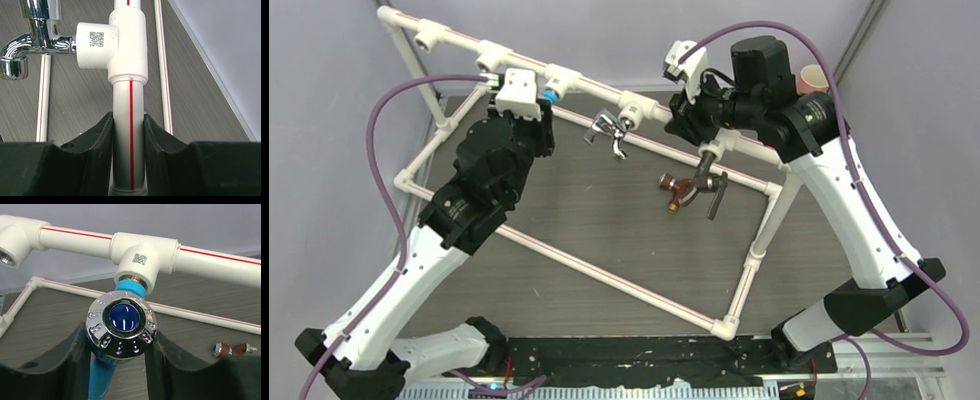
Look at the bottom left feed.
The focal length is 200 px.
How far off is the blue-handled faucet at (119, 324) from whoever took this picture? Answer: around 11.2 centimetres
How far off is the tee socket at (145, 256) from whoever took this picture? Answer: around 17.7 centimetres
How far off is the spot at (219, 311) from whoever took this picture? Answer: around 60.2 centimetres
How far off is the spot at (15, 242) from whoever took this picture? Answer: around 20.7 centimetres
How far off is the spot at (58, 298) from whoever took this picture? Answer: around 65.1 centimetres
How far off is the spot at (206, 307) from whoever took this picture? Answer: around 61.2 centimetres
